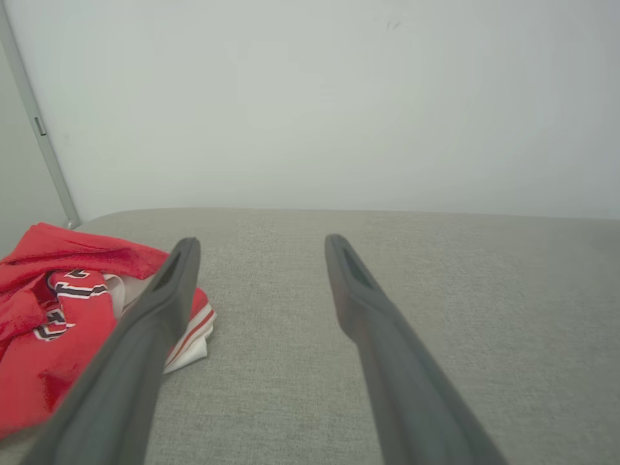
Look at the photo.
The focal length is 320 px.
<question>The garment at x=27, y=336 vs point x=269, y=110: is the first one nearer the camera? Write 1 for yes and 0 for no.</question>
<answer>1</answer>
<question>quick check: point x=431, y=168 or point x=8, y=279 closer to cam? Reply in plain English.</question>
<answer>Point x=8, y=279 is in front.</answer>
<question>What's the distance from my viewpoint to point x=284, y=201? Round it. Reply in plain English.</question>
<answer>It's roughly 66 centimeters from the lens.</answer>
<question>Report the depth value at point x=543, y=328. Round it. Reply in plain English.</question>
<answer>About 28 centimeters from the camera.</answer>
